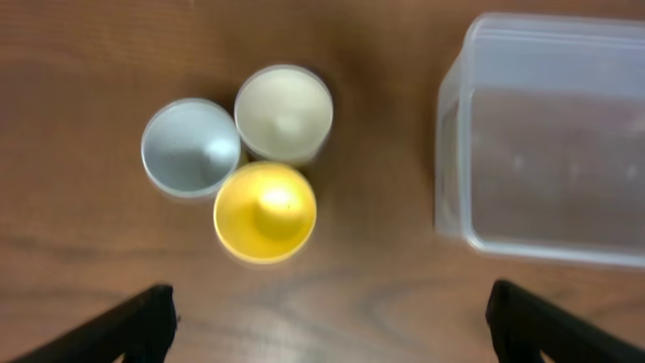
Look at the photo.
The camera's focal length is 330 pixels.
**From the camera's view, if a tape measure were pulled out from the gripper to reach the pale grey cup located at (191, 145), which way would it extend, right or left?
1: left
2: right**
1

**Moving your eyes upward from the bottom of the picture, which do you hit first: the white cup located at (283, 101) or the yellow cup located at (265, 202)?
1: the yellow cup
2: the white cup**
1

